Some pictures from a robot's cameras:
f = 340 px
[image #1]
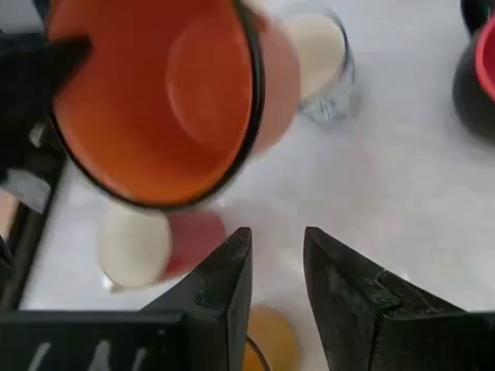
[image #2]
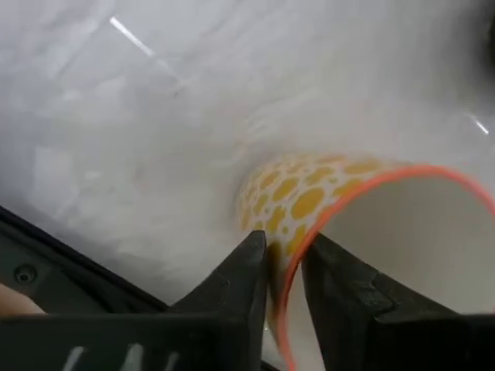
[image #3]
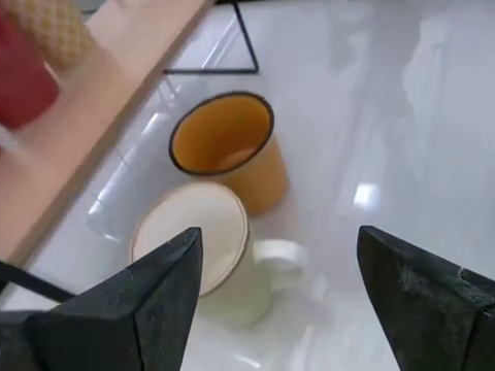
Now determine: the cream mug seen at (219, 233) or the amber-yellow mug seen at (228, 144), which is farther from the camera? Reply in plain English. Looks like the amber-yellow mug.
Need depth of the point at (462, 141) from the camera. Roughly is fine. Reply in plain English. It's about 356 mm away.
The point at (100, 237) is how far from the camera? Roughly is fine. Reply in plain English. 440 mm from the camera.
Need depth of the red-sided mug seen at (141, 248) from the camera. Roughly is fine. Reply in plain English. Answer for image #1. Depth: 313 mm.
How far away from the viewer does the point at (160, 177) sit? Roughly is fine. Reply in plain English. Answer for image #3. Somewhere near 470 mm.
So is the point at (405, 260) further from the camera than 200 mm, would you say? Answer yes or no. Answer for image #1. Yes.
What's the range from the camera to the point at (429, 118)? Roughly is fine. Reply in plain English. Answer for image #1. Around 325 mm.
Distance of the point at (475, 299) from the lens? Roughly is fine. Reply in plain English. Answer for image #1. It's roughly 289 mm from the lens.
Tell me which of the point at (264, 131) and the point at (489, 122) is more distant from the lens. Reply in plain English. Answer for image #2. The point at (489, 122) is the farther one.
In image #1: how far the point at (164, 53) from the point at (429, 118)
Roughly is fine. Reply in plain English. That's roughly 265 mm.
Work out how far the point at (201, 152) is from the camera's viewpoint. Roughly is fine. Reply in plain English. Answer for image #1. It's roughly 184 mm from the lens.
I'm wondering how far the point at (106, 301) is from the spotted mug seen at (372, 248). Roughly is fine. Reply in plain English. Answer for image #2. I'd say 137 mm.
